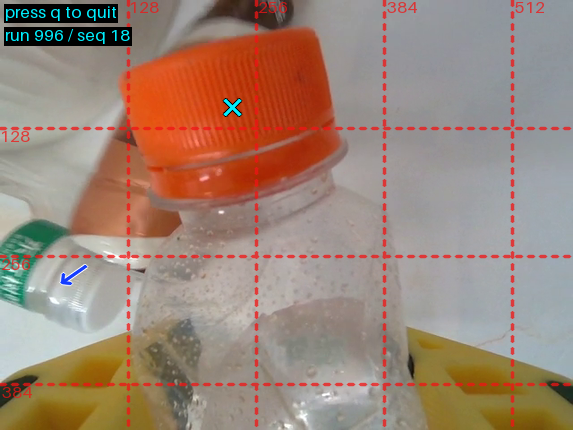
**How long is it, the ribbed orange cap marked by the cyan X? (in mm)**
around 38 millimeters

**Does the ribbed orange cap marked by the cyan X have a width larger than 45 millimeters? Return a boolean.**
false

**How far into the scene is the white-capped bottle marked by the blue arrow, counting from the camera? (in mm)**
It's 150 millimeters away.

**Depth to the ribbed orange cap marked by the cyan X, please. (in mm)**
About 60 millimeters from the camera.

